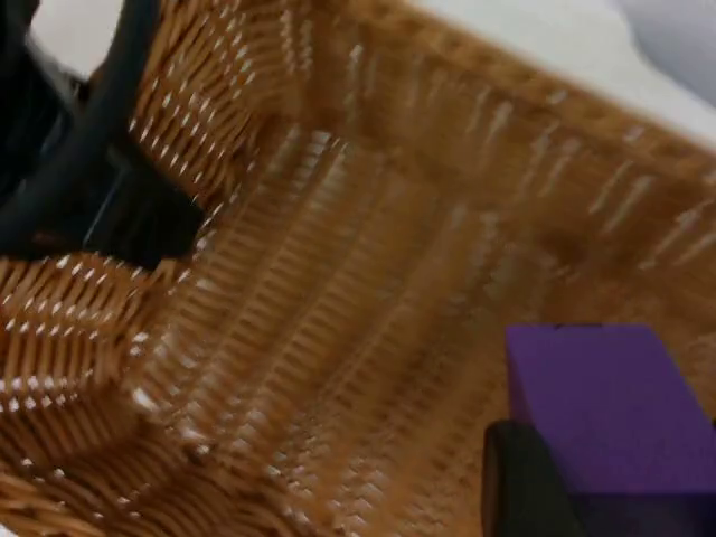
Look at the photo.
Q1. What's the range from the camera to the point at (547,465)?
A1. Estimated at 10 centimetres.

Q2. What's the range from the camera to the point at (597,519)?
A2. Estimated at 13 centimetres.

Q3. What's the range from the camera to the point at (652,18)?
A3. Estimated at 51 centimetres.

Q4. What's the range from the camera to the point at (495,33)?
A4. Estimated at 56 centimetres.

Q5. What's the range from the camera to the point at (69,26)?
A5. Estimated at 55 centimetres.

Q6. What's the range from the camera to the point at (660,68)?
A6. Estimated at 54 centimetres.

